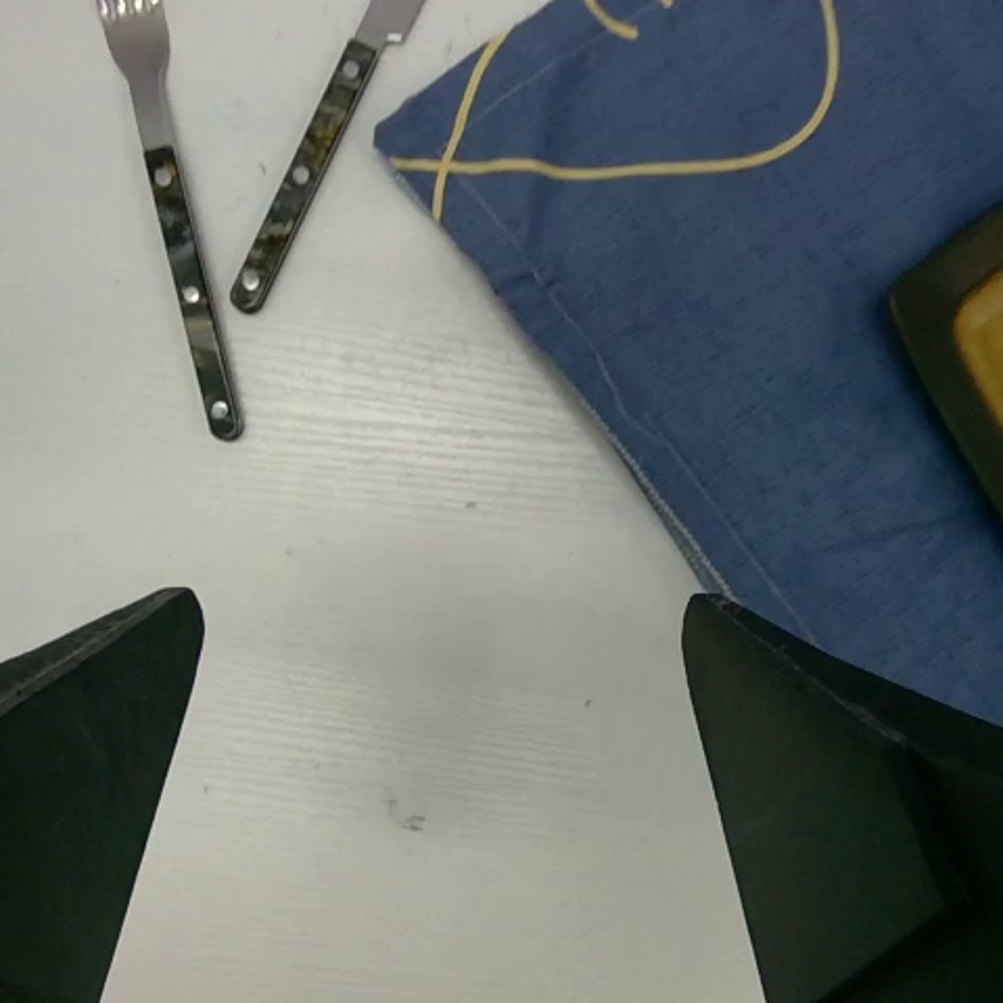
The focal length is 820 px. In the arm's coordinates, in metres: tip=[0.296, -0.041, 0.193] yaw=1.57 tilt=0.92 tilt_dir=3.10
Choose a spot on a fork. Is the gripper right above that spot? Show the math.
Fork: pixel (187, 251)
Spot straight below the gripper: (436, 573)
Offset right in the image ≈ -0.097 m
Offset up in the image ≈ 0.124 m
Image right, in the arm's axes = (cos(yaw), sin(yaw)) = (cos(1.57), sin(1.57)) = (0.001, 1.000)
Image up, in the arm's axes = (-sin(yaw), cos(yaw)) = (-1.000, 0.001)
Move = offset right × image right + offset up × image up = -0.097 × (0.001, 1.000) + 0.124 × (-1.000, 0.001) = (-0.124, -0.097) m
Target = tip + move = (0.296, -0.041) + (-0.124, -0.097) = (0.172, -0.138) m
Distance to move = √((-0.124)² + (-0.097)²) = 0.157 m
Lined up (within 0.02 m)? 0.157 ≥ 0.02, so no
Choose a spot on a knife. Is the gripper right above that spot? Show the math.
Knife: pixel (310, 180)
Spot straight below the gripper: (436, 573)
Offset right in the image ≈ -0.051 m
Offset up in the image ≈ 0.153 m
Image right, in the arm's axes = (cos(yaw), sin(yaw)) = (cos(1.57), sin(1.57)) = (0.001, 1.000)
Image up, in the arm's axes = (-sin(yaw), cos(yaw)) = (-1.000, 0.001)
Move = offset right × image right + offset up × image up = -0.051 × (0.001, 1.000) + 0.153 × (-1.000, 0.001) = (-0.153, -0.051) m
Target = tip + move = (0.296, -0.041) + (-0.153, -0.051) = (0.143, -0.092) m
Distance to move = √((-0.153)² + (-0.051)²) = 0.161 m
Lined up (within 0.02 m)? 0.161 ≥ 0.02, so no
